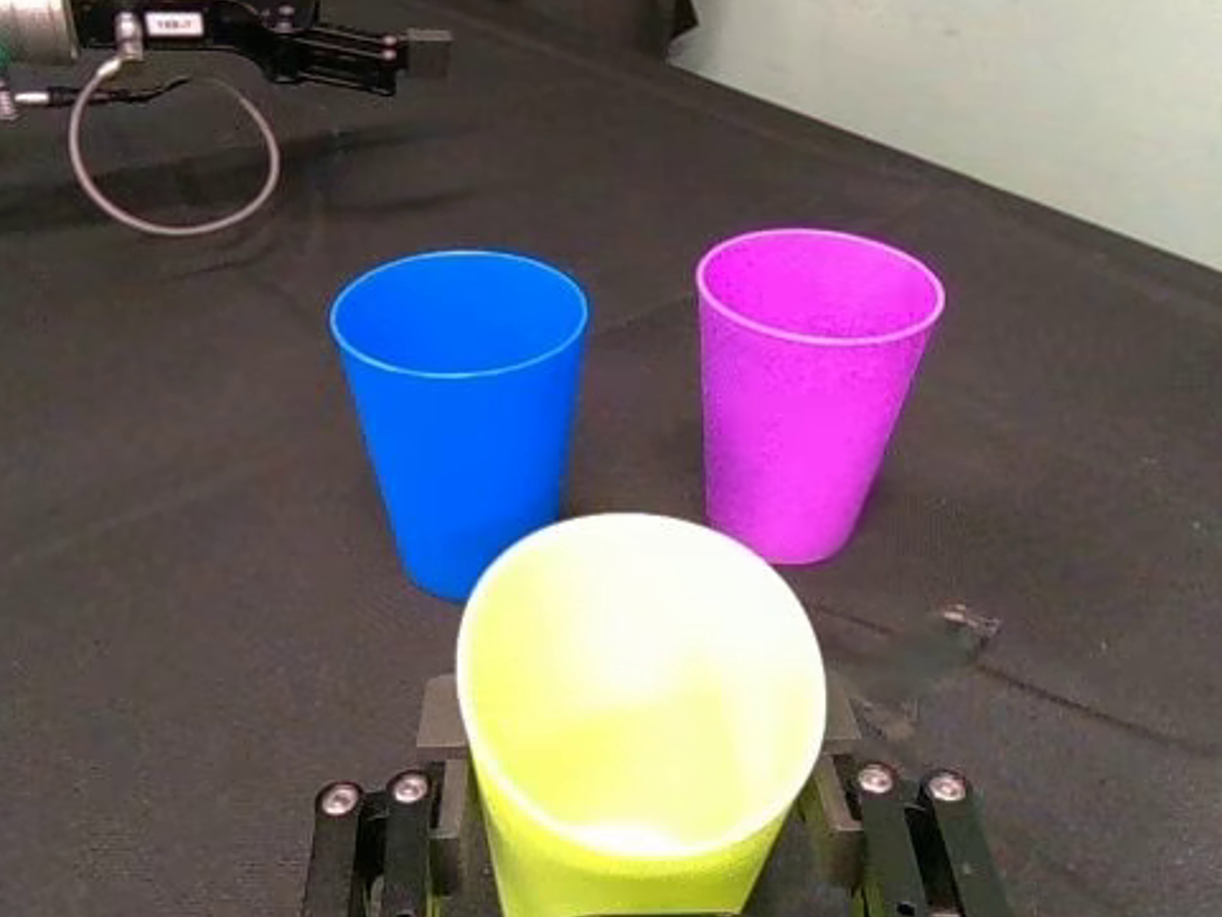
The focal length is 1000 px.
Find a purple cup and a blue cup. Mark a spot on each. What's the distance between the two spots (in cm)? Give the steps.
Purple cup: at (814, 392), depth: about 24.7 cm
Blue cup: at (461, 417), depth: about 23.0 cm
Gap in the image plane: about 8.5 cm
Depth gap = 24.7 - 23.0 = 1.7 cm
Distance = sqrt(gap in the image plane^2 + depth gap^2) = sqrt(8.5^2 + 1.7^2) = 8.7 cm
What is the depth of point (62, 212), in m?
0.488
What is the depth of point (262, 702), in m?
0.252
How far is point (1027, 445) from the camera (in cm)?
34.0
